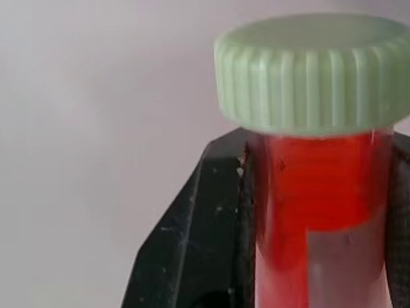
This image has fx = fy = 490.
Operator: What is the depth value of the red tube at [318, 218]? Use cm.
Robot: ~8.1 cm.
Operator: Which is nearer in depth, point [274, 307] or point [336, 94]?
Robot: Point [336, 94].
Operator: How far away from the viewer does point [272, 243] sit? Use cm.
Robot: ~8.9 cm.
Operator: Give an estimate of the distance between the red tube at [318, 218] and point [272, 243]. Use cm.
Robot: ~1.1 cm.
